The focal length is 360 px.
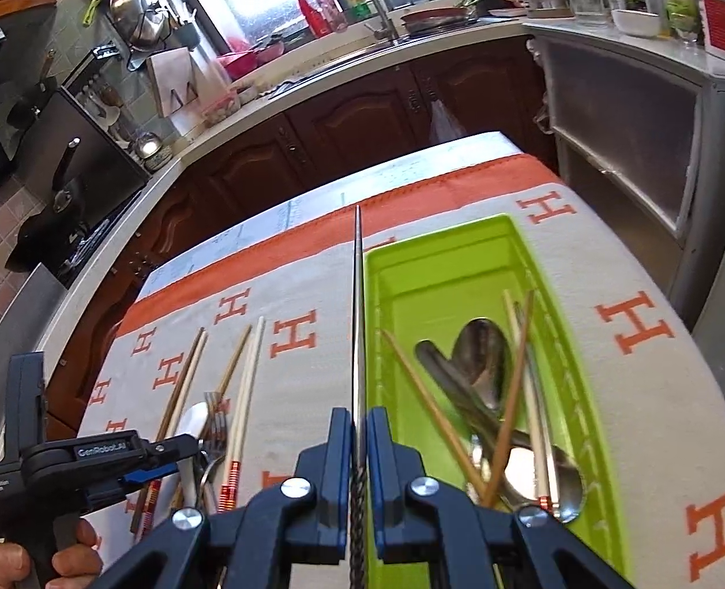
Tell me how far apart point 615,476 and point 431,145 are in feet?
3.263

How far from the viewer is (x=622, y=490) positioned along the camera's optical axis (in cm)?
12.8

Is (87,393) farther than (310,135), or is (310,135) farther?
(310,135)

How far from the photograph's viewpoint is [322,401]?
25.0 cm

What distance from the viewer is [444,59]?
0.782m

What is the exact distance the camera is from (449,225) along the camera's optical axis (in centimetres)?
33.4

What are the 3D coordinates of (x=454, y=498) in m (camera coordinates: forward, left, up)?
(0.070, -0.022, -0.047)

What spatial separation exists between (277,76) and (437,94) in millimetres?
751

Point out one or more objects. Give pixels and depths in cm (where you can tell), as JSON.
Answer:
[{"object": "metal chopstick", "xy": [357, 297]}, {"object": "green tray", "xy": [449, 251], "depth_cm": 26.5}]

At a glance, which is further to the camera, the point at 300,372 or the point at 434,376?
the point at 300,372

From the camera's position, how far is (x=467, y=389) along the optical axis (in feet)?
0.584

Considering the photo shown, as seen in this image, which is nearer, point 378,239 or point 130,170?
point 378,239

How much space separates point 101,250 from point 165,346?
38.2 cm

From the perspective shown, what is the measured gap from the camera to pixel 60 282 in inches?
21.65

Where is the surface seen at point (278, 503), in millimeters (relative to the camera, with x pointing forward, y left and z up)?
(68, 19, -47)

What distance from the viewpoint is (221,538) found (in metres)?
0.060

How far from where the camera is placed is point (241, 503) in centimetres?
21.1

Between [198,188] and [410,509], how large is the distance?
112.7 centimetres
